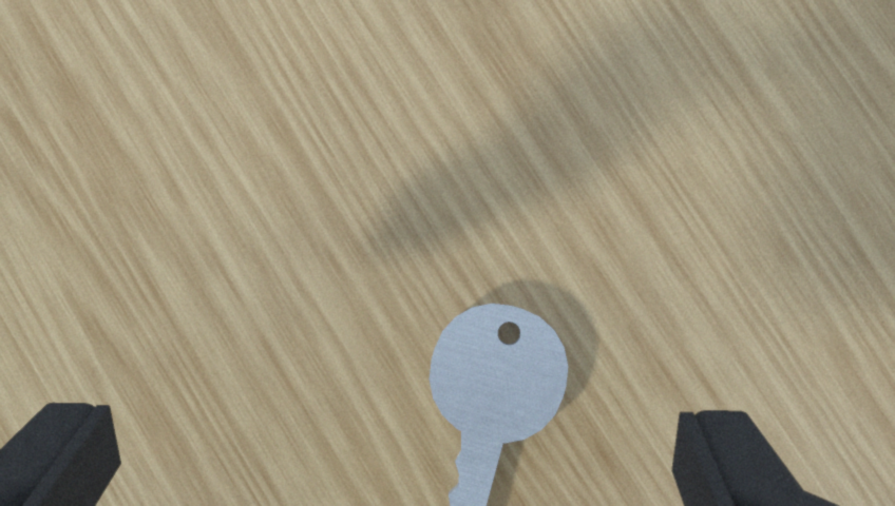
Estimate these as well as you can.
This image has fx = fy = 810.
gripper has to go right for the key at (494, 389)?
yes

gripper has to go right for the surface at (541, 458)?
yes

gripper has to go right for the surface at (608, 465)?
yes

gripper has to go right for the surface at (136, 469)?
no

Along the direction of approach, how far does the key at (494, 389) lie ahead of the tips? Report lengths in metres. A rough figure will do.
Approximately 0.02 m.

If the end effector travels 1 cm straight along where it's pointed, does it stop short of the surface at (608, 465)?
yes

